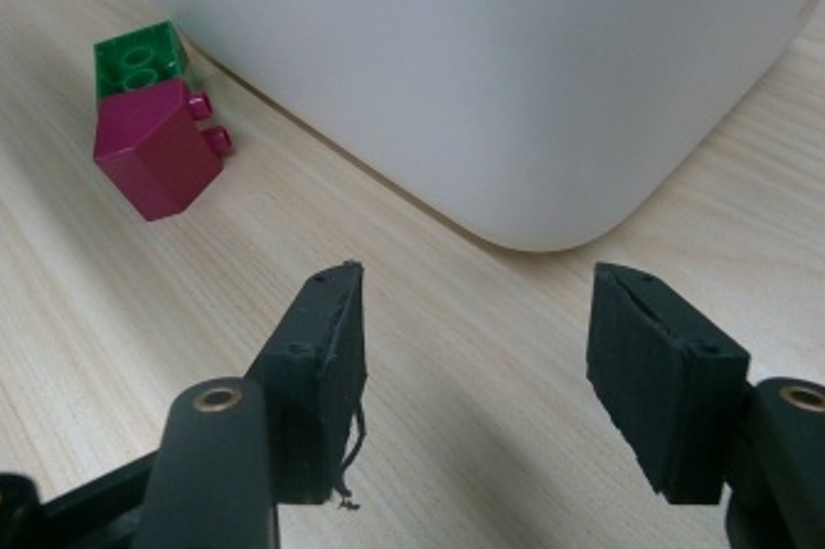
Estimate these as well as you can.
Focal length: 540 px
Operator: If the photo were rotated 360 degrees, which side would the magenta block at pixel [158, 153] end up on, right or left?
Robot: left
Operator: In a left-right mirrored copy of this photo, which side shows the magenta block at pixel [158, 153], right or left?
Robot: right
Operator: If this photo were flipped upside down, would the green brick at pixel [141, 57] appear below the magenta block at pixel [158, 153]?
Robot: yes
